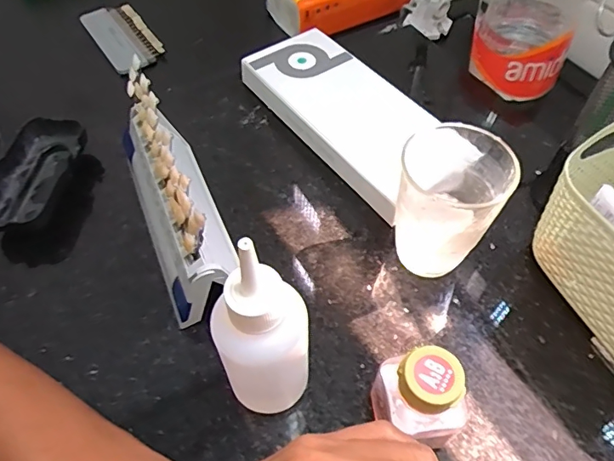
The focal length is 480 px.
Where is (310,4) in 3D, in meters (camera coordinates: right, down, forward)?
(0.005, -0.271, 0.581)

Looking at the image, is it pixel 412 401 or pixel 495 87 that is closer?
pixel 412 401

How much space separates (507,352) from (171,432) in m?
0.214

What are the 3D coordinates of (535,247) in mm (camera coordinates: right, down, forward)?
(162, 12, 343)

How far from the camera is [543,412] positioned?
291 mm

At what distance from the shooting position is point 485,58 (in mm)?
471

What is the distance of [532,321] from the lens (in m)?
0.324

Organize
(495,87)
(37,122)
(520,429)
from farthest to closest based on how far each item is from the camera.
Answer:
(495,87)
(37,122)
(520,429)

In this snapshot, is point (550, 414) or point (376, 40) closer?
point (550, 414)

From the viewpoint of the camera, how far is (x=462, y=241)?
301mm

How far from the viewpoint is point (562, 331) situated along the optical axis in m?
0.321

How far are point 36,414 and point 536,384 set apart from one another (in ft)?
0.924

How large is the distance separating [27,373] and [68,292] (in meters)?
0.084

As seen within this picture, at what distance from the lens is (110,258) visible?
35.6 cm

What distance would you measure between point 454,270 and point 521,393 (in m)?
0.090

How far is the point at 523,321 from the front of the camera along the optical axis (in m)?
0.323

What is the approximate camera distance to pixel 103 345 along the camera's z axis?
0.317m

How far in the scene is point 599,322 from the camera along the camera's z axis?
30.6 centimetres

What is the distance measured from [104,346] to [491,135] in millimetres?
280

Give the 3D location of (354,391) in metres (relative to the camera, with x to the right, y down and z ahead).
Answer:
(0.029, 0.100, 0.300)

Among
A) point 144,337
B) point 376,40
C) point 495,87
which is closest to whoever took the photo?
point 144,337

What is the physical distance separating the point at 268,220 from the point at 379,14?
0.407 m

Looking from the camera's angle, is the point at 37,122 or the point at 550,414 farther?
the point at 37,122
